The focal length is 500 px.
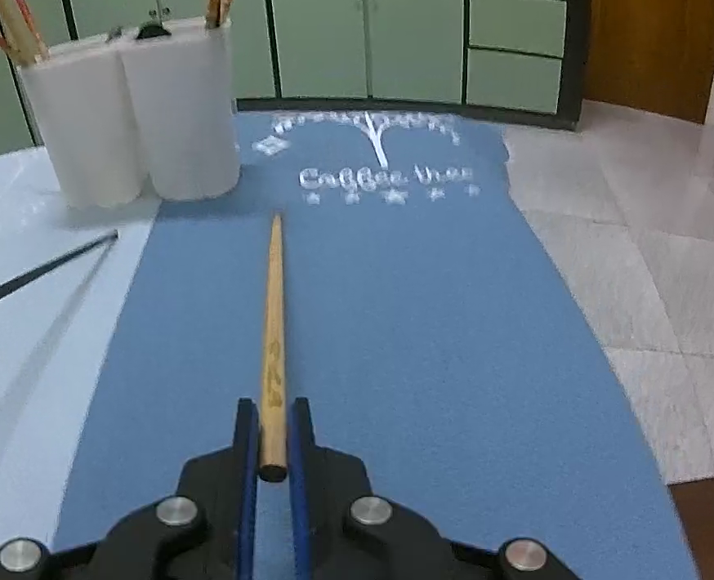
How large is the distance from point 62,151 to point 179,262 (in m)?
0.138

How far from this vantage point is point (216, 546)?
6.6 cm

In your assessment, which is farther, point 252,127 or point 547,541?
point 252,127

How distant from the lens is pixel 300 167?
38.6cm

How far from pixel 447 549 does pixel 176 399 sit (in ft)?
0.569

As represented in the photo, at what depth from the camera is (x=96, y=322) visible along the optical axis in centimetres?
24.8

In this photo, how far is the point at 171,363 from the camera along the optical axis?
0.228 metres

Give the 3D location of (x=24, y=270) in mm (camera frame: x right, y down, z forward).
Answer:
(-223, -14, 285)

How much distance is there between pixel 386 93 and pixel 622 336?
4.291 ft

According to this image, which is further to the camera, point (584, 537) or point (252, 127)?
point (252, 127)

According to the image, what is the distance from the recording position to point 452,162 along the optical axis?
392 mm

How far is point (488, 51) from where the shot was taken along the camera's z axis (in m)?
1.674

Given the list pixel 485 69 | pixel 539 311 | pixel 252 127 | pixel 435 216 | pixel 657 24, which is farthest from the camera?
pixel 657 24

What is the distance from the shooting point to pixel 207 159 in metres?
0.335

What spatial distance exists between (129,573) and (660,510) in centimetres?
20.4

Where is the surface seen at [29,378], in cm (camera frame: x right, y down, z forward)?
(-16.5, 4.6, 21.4)

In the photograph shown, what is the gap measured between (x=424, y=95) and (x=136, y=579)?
1.969m

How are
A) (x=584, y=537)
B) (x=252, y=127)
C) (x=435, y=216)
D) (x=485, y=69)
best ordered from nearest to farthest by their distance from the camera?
1. (x=584, y=537)
2. (x=435, y=216)
3. (x=252, y=127)
4. (x=485, y=69)

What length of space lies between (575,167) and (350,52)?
0.925 m

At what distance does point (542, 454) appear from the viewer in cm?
19.3

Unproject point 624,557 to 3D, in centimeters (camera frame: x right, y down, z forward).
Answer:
(10.8, 10.0, 15.4)

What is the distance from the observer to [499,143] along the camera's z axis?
19.56 inches

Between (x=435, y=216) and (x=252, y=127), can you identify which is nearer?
(x=435, y=216)
